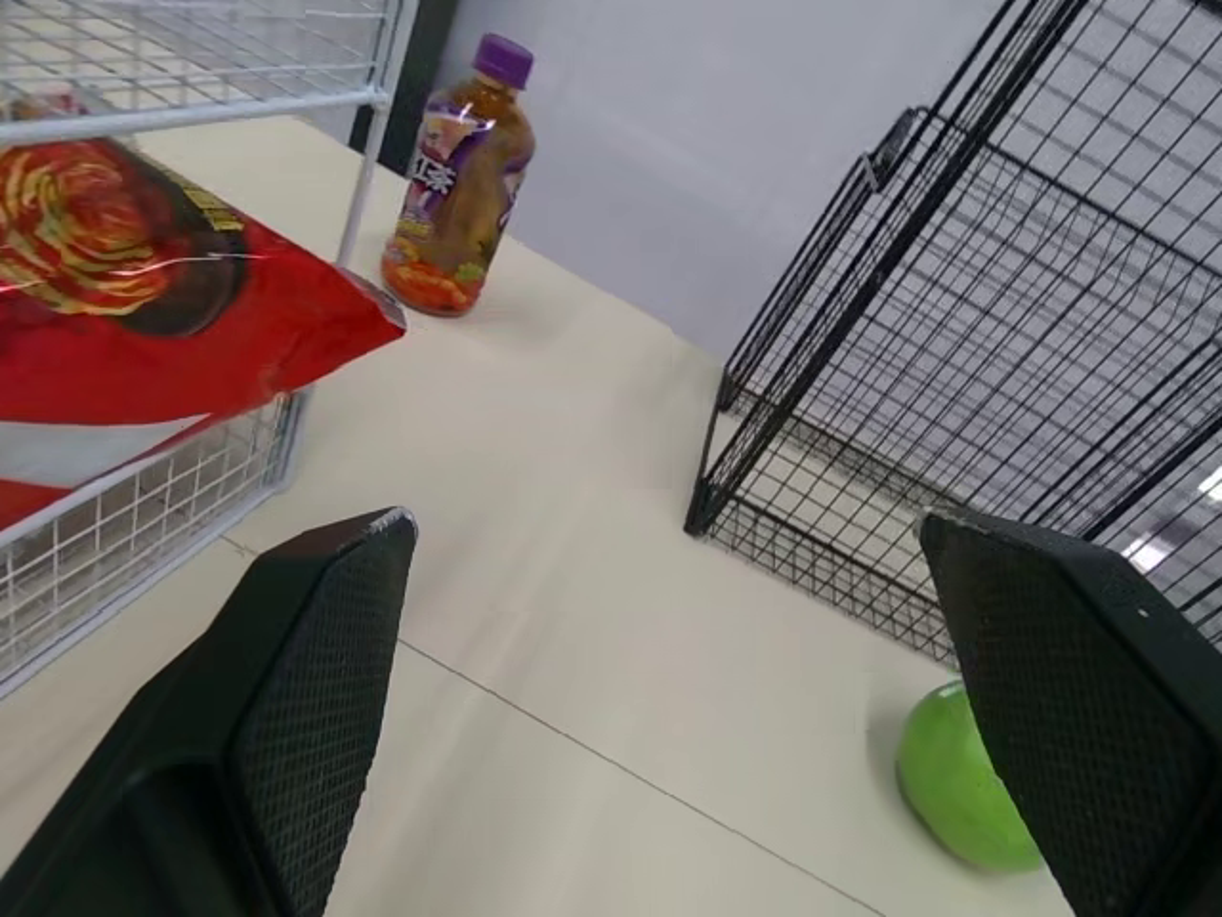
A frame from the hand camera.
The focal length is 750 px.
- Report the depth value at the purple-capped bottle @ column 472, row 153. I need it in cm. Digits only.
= 39.9
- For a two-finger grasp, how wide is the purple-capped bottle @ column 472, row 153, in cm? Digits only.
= 6.0
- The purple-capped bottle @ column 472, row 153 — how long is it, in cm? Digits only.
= 15.5
